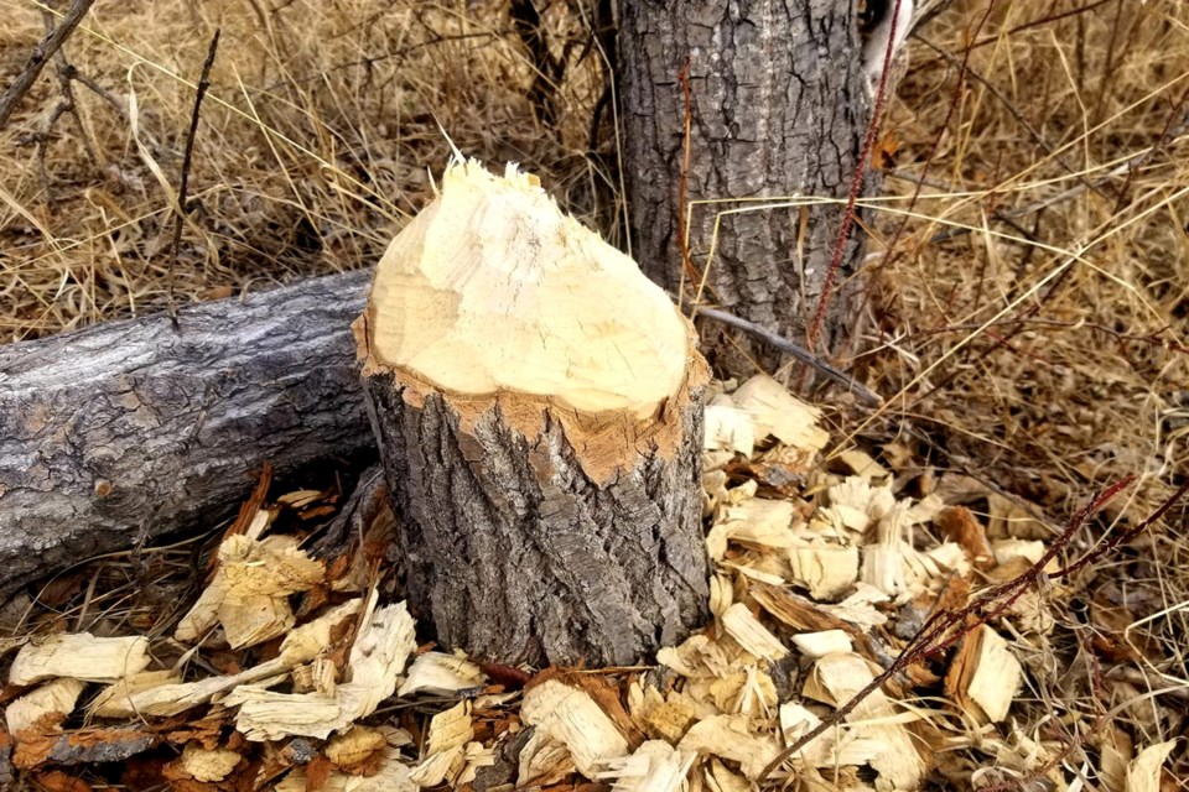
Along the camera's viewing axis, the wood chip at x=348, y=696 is 71.2 centimeters out.
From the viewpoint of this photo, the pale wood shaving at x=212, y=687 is 73.0 centimeters away.
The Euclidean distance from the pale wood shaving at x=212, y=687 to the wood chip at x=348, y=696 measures 9.2 centimeters.
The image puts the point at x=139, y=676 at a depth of 75.3 centimeters.
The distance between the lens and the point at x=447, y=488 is 65.7 centimeters.
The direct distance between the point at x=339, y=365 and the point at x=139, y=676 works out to 25.3 centimeters.
